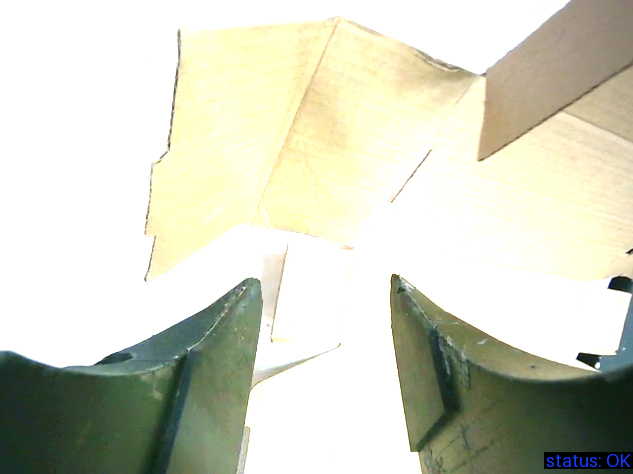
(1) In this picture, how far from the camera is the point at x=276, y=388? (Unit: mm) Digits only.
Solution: 174
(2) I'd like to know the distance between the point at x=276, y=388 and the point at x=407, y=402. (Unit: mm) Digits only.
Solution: 77
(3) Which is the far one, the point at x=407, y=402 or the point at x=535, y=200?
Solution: point at x=535, y=200
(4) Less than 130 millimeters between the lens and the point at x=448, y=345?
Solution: yes
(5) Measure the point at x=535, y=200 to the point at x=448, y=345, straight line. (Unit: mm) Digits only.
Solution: 133
